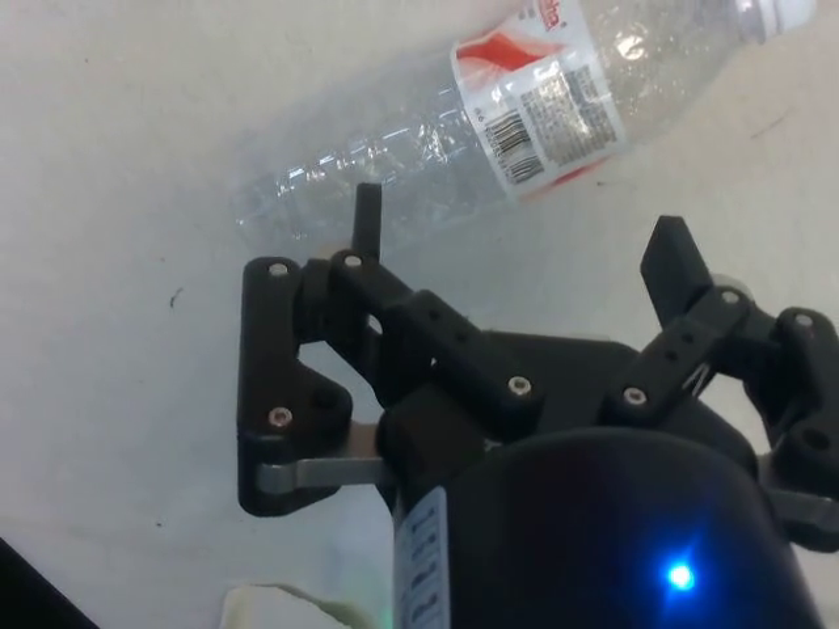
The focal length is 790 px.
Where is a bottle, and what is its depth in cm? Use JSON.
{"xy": [467, 130], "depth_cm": 28.8}
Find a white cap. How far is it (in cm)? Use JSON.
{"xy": [776, 25], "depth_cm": 27.8}
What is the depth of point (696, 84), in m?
0.285
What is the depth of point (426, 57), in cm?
33.5
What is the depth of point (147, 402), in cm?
48.2
